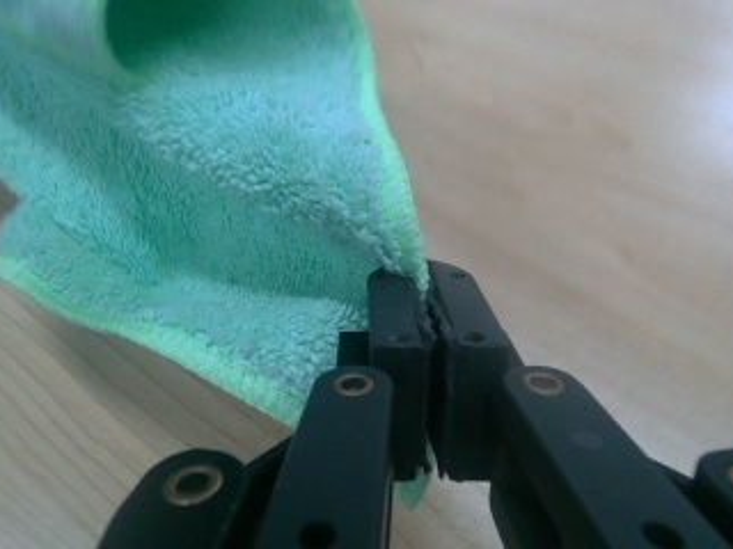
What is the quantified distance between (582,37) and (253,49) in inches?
6.68

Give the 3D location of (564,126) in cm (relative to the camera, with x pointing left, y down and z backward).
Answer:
(-8.6, -6.4, -21.4)

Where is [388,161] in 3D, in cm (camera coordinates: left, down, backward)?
(-0.5, -2.7, -11.7)

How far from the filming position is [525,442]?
62 millimetres

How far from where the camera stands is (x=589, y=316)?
173 millimetres

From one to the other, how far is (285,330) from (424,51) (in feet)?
0.570

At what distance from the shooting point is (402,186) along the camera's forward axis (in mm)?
113

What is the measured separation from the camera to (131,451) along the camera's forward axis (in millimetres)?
166

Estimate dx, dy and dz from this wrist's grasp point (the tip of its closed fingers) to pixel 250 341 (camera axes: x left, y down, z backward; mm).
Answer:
(42, 12, -27)

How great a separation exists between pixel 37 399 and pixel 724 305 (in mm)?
244

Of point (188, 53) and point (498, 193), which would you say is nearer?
point (188, 53)

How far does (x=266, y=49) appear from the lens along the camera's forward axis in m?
0.157

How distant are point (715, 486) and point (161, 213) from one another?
0.158 meters

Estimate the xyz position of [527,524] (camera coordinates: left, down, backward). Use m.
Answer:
(-0.021, 0.033, -0.065)

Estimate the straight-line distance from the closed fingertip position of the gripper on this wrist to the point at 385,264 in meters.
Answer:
0.010

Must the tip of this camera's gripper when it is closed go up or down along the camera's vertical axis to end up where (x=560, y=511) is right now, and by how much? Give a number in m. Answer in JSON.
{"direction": "down", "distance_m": 0.019}

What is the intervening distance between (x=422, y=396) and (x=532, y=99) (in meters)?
0.187

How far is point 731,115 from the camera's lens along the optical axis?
208 mm

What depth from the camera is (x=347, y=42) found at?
14.9 cm

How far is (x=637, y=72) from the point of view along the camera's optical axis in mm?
225

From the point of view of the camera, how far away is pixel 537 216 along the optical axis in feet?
0.637

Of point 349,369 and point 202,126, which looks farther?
point 202,126

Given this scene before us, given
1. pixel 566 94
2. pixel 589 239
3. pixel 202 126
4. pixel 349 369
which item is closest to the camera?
pixel 349 369

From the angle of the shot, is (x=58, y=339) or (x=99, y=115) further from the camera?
(x=58, y=339)

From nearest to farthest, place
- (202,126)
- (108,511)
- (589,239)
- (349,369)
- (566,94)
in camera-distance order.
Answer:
(349,369) < (202,126) < (108,511) < (589,239) < (566,94)

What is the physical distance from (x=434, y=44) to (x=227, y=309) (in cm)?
17.4

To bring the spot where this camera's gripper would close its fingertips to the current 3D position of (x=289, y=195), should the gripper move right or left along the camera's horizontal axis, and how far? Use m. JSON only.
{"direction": "left", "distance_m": 0.029}
